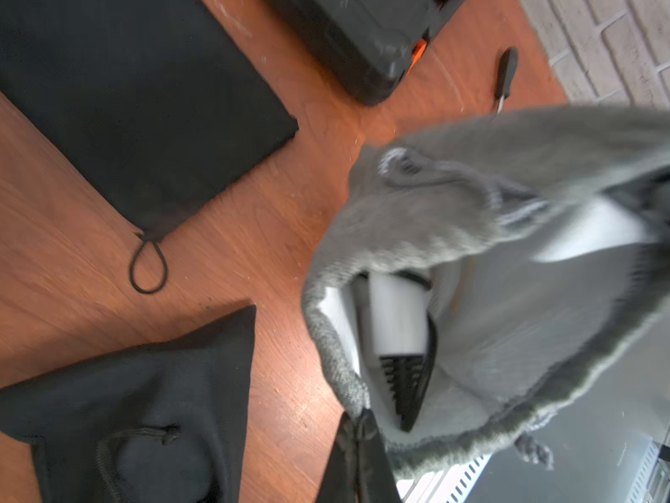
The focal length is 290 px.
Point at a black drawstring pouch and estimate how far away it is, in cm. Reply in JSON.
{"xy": [126, 74], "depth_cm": 29.2}
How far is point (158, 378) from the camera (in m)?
0.241
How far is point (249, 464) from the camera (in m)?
0.315
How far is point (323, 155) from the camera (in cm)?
37.2
